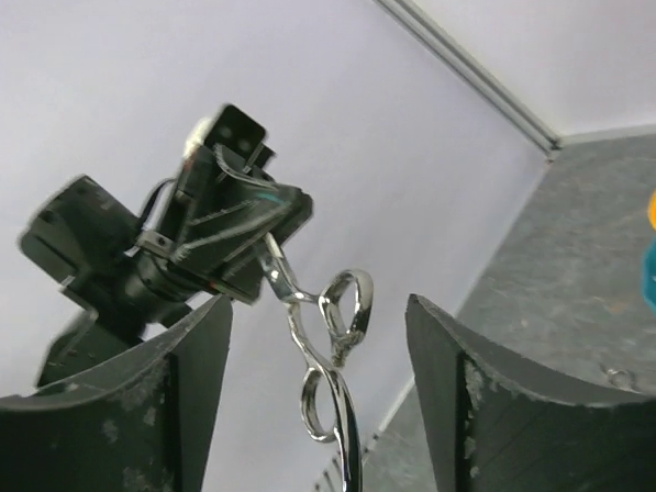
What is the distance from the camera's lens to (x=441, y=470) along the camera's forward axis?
0.362 ft

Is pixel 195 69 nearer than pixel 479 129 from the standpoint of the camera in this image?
Yes

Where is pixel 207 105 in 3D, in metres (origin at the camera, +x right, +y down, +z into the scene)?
(-0.191, -0.222, 0.677)

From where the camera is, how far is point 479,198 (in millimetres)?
820

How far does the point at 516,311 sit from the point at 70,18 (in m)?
0.78

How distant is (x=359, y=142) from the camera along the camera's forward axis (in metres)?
0.75

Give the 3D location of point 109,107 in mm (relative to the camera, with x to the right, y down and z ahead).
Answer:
(-331, -211, 643)

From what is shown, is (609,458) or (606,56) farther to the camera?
(606,56)

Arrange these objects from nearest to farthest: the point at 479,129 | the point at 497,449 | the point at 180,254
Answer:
the point at 497,449 < the point at 180,254 < the point at 479,129

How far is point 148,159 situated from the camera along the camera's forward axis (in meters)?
0.67

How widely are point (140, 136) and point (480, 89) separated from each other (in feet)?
1.94

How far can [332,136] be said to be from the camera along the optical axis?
73.3cm

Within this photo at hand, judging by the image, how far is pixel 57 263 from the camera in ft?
1.01

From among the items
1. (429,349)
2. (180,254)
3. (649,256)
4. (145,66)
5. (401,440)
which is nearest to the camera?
(429,349)

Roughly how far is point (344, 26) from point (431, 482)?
0.71 meters

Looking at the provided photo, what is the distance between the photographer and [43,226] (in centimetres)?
29.7

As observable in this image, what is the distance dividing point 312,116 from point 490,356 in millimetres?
675

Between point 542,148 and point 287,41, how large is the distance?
51.9 centimetres

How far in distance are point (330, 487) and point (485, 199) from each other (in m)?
0.61

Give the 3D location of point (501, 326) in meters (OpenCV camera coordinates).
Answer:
(0.263, 0.122, 0.650)

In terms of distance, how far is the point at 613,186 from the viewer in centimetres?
61.6

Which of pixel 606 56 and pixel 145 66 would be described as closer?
pixel 606 56

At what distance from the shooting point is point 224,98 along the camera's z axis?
68.2cm
